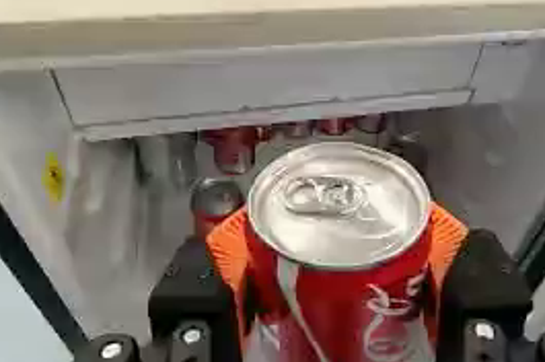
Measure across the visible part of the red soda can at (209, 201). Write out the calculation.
True size: about 5.5 cm
Edge pixels: (194, 215), (235, 181)
Size in the image = sqrt((235 - 194)^2 + (215 - 181)^2) = 53 px
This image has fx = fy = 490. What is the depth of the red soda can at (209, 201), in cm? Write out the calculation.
Depth = focal length * true size / size in the image = 490 * 5.5 / 53 = 50.8 cm
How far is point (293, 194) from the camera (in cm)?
13.0
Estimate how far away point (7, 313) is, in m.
0.910
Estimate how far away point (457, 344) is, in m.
0.128
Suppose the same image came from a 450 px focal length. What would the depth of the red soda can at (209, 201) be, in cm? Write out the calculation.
Depth = focal length * true size / size in the image = 450 * 5.5 / 53 = 46.7 cm
